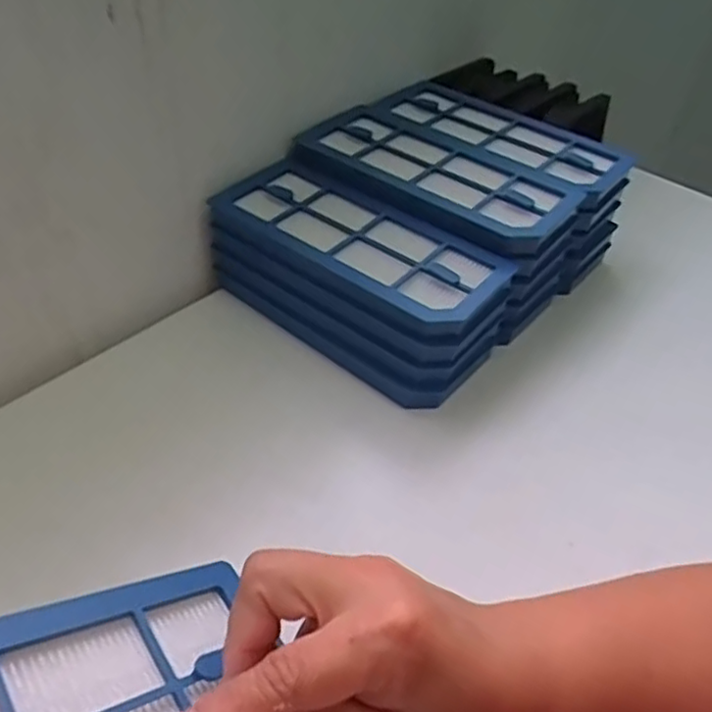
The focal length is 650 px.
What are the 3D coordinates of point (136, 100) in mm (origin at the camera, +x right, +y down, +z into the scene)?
(-133, -155, 396)

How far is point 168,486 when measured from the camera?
1.996ft

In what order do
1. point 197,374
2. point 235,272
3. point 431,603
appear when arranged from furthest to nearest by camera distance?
point 197,374 → point 235,272 → point 431,603

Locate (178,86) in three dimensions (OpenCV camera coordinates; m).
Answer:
(-0.111, -0.169, 0.410)

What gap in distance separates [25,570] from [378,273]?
1.379ft

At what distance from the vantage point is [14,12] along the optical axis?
32.0 cm

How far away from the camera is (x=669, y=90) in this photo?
15.52 inches

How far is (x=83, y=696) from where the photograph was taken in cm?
21.2

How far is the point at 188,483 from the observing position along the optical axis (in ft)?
2.000

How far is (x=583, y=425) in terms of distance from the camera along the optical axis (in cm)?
85.5

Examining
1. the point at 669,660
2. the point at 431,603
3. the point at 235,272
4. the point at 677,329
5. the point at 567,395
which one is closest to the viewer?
the point at 431,603

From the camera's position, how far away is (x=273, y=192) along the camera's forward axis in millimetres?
481

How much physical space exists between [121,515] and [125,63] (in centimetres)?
40.0

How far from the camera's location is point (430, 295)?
421 mm

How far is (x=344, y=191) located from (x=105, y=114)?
0.176 metres

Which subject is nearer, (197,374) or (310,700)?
(310,700)

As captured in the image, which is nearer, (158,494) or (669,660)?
(669,660)

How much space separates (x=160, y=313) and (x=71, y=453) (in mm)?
193

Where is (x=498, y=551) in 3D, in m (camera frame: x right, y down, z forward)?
(0.204, 0.280, 0.932)

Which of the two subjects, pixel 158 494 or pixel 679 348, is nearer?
pixel 158 494

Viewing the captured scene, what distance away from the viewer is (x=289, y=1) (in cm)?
46.0

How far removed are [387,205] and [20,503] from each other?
0.418 meters

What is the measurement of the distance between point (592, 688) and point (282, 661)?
0.120 metres
